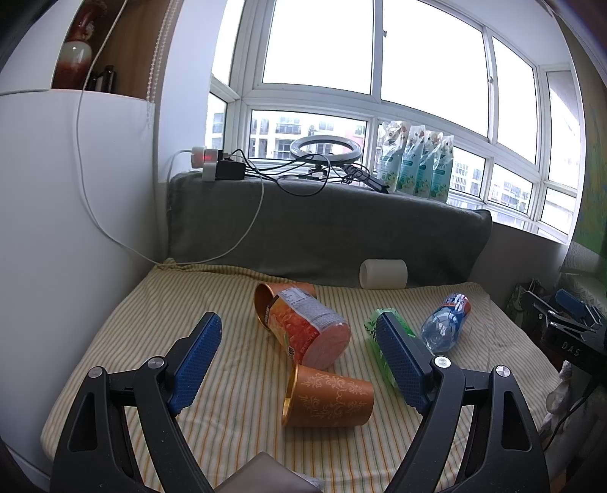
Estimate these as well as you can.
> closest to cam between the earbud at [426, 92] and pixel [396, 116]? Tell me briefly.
This photo doesn't show any earbud.
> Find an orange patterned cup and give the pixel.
[327, 396]
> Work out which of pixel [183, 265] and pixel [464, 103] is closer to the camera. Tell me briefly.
Pixel [183, 265] sits closer.
